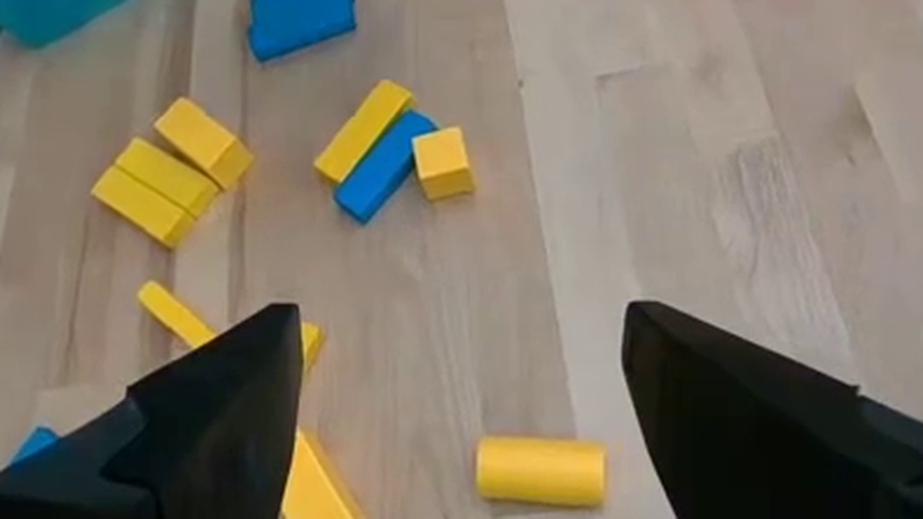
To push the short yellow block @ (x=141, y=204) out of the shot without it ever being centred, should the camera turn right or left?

Right

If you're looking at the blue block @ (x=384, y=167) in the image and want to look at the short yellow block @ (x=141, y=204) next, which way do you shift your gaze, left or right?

Left

